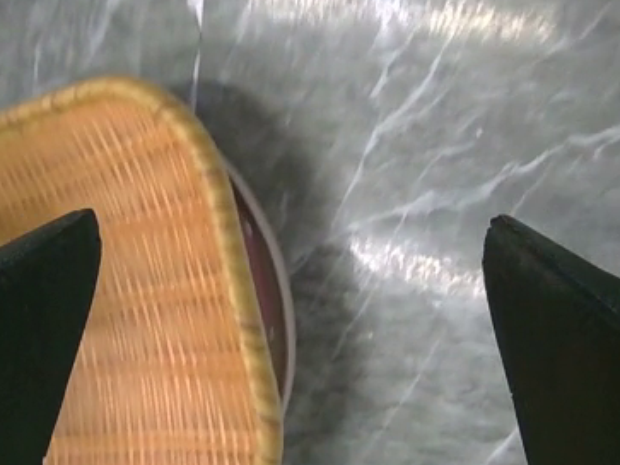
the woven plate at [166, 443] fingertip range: 19cm
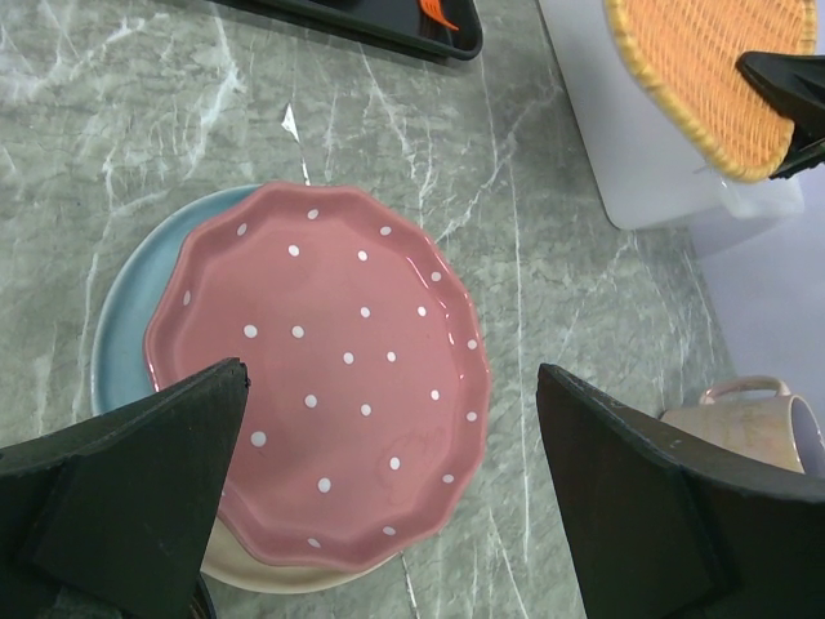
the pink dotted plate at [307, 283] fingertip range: 13cm
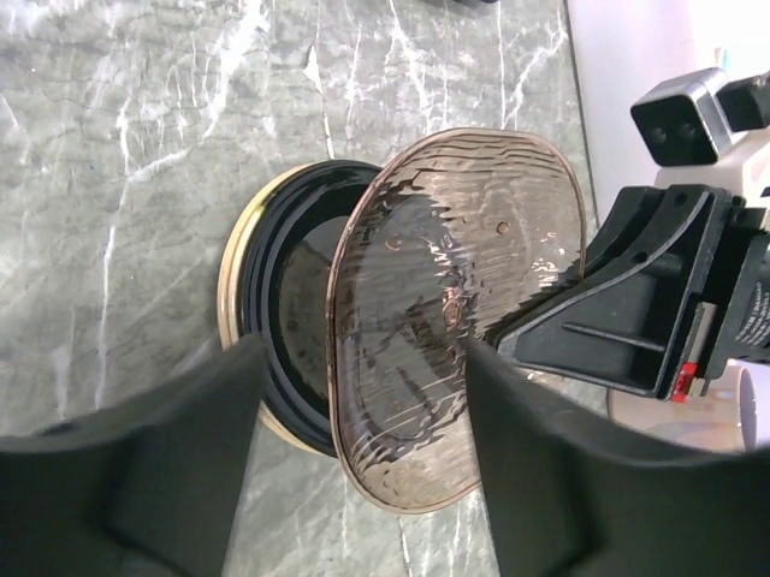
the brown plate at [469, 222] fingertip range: 7cm
